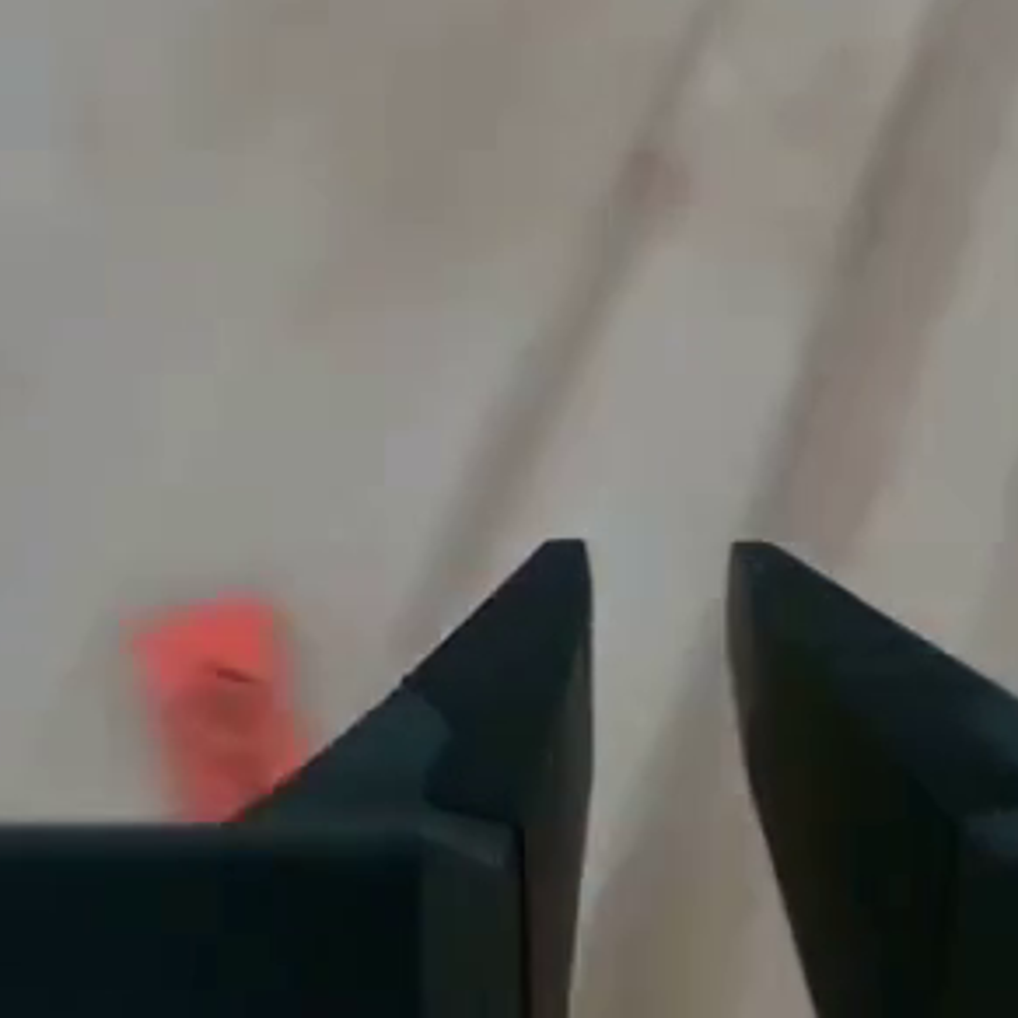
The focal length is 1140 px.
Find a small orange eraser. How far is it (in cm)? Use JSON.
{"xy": [208, 648], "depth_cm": 18.5}
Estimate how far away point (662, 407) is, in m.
0.22
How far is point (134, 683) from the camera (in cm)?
18.5
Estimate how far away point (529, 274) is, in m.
0.22
